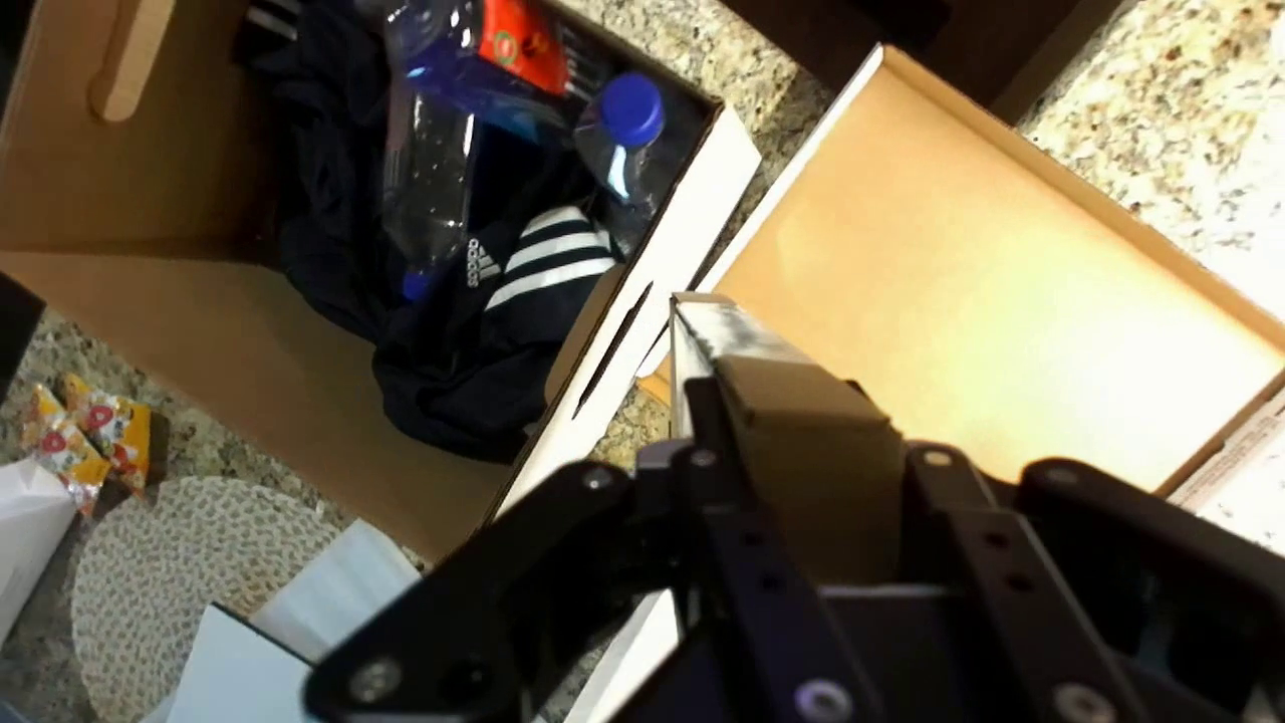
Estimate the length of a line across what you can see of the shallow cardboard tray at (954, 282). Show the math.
Physical span ≈ 39.0 cm
Opposite edges: (792, 160), (1196, 451)
Apparent span = √((1196 − 792)² + (451 − 160)²) = 498 px
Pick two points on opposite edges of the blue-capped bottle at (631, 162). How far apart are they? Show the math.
Physical span ≈ 5.9 cm
Opposite edges: (574, 131), (672, 185)
Apparent span = √((672 − 574)² + (185 − 131)²) = 112 px
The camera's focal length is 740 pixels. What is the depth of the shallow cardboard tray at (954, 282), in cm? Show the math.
Depth = focal length × physical span / apparent span = 740 × 39.0 / 498 = 58.0 cm
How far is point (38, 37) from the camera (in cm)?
43.9
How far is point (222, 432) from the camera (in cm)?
63.9
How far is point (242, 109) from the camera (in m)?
0.608
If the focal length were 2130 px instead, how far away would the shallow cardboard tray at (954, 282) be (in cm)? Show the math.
Depth = focal length × physical span / apparent span = 2130 × 39.0 / 498 = 166.8 cm
